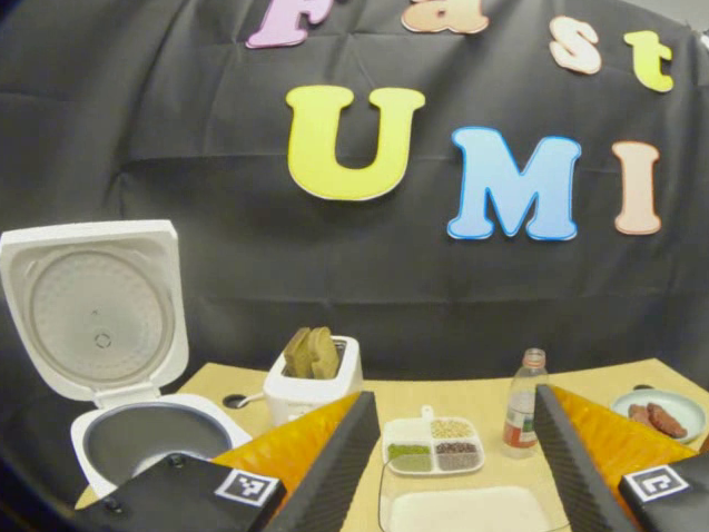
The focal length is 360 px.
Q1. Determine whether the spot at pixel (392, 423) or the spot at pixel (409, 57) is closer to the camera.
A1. The spot at pixel (392, 423)

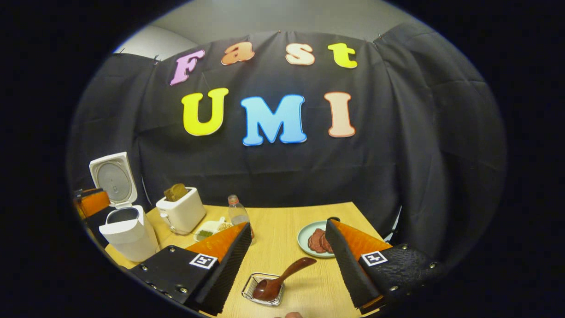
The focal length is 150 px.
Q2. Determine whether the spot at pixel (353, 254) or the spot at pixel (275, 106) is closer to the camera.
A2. The spot at pixel (353, 254)

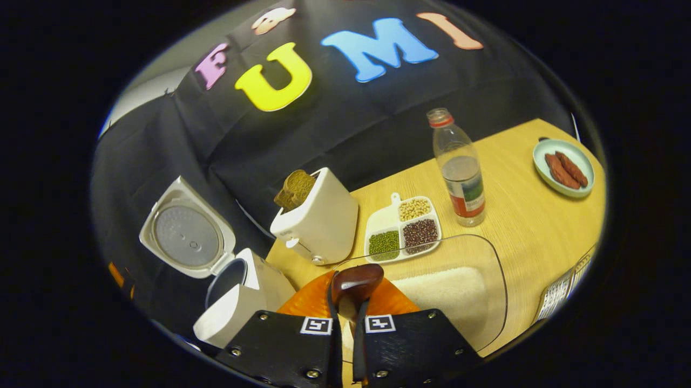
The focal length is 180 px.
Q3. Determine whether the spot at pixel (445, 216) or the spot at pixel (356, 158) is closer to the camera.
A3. The spot at pixel (445, 216)

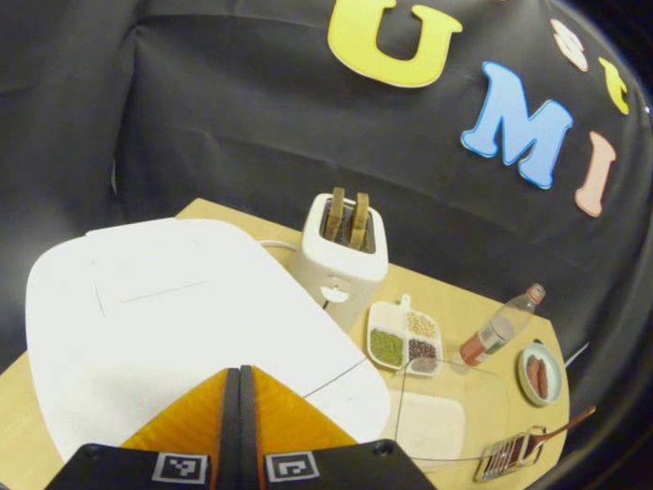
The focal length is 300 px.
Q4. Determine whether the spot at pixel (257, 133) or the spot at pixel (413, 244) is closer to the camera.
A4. The spot at pixel (257, 133)

